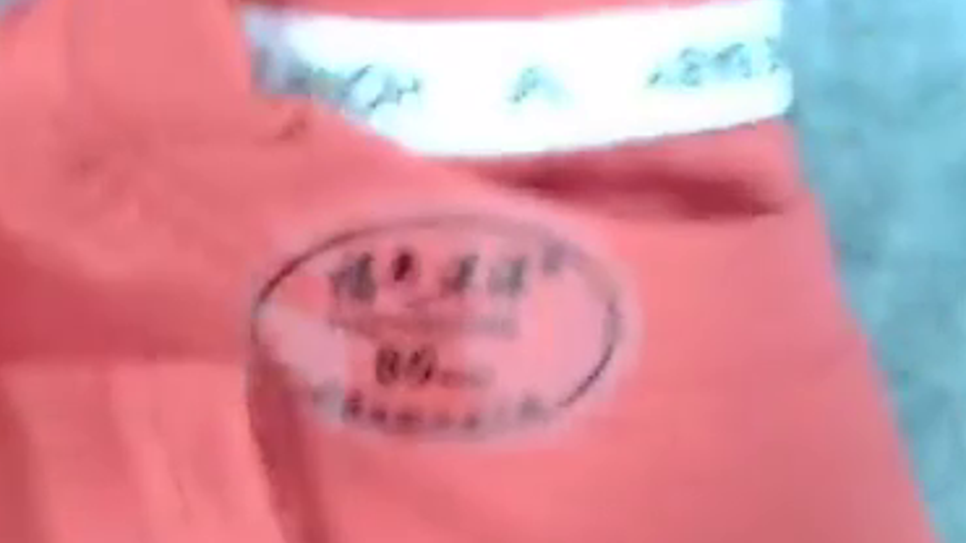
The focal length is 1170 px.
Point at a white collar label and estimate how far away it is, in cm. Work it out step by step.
Position in the image: (502, 74)
Edge pixels: (261, 87), (788, 70)
Apparent span = sqrt((788 - 261)^2 + (87 - 70)^2) = 527 px
True span ≈ 5.9 cm
Distance = focal length * true span / apparent span = 1170 * 5.9 / 527 = 13.1 cm
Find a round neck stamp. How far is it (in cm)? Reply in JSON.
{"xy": [437, 327], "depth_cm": 13.0}
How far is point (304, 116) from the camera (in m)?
0.12
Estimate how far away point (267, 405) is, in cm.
13.3
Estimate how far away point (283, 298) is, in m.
0.13
